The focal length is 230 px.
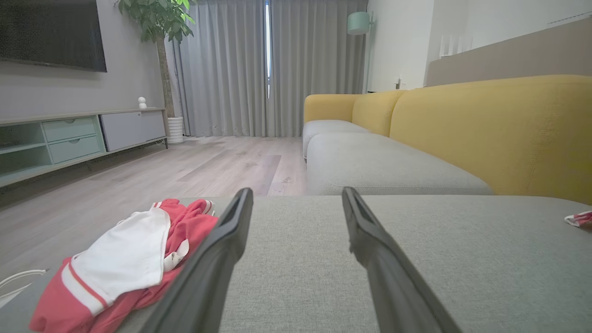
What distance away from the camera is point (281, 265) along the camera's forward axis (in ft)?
0.941

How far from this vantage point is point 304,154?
1.954 meters

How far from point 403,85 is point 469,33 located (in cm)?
63.0

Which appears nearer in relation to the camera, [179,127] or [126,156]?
[126,156]

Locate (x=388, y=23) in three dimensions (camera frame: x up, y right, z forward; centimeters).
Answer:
(173.2, 103.8, 250.1)

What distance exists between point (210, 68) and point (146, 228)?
383.9 centimetres

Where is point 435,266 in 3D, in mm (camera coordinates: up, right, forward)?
(-113, 175, 279)

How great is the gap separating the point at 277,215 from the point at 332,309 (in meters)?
0.207

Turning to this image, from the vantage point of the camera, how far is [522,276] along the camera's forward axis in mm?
260

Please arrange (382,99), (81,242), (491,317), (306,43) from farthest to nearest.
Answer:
1. (306,43)
2. (382,99)
3. (81,242)
4. (491,317)

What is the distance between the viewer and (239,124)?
3751 millimetres

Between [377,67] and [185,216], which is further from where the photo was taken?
[377,67]

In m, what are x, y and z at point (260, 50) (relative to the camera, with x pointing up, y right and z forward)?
(1.927, -0.551, 3.429)

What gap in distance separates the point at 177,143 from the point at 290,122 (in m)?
1.724

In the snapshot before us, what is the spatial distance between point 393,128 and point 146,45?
3177 mm

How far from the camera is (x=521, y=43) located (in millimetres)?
965

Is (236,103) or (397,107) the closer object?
(397,107)

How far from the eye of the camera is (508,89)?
728 millimetres

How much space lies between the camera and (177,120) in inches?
118.06

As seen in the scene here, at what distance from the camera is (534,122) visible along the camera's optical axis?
0.624 metres

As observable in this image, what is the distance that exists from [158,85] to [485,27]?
3.592 m

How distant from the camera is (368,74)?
10.690 feet

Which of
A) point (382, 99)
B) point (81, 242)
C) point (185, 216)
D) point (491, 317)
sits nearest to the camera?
point (491, 317)
